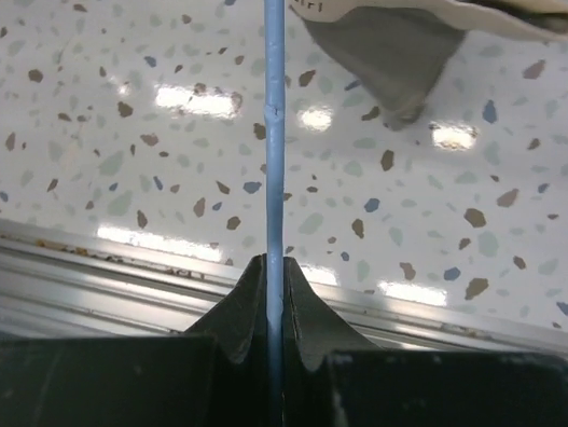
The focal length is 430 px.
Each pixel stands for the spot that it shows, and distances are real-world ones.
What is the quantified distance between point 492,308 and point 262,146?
27.5 cm

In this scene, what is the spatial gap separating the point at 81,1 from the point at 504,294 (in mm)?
534

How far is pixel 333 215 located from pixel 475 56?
20.0cm

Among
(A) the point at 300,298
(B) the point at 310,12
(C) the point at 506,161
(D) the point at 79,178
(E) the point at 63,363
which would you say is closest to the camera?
(E) the point at 63,363

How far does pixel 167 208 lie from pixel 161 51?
0.166 metres

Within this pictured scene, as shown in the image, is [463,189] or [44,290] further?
[44,290]

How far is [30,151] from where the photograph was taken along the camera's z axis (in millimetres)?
474

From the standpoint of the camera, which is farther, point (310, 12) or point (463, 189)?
point (463, 189)

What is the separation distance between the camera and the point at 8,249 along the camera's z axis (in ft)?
1.594

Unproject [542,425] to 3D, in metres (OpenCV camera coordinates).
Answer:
(0.019, 0.015, 0.030)

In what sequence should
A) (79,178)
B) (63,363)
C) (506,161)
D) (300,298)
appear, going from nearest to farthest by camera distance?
(63,363) < (300,298) < (506,161) < (79,178)

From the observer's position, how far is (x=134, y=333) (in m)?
0.459

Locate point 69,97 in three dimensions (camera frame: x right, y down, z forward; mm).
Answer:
(-237, -128, 464)

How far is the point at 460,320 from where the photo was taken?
0.410 meters

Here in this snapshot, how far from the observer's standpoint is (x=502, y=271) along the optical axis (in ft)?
1.320

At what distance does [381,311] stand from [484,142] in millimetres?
189

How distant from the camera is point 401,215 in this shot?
414 millimetres

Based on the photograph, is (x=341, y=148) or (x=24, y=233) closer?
(x=341, y=148)

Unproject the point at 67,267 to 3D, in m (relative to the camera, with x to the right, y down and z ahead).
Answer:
(-0.244, 0.061, 0.472)

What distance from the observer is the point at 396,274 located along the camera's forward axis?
1.370ft

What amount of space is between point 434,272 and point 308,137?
0.181 m

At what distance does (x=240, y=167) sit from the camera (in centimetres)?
43.7

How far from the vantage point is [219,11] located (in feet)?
1.424
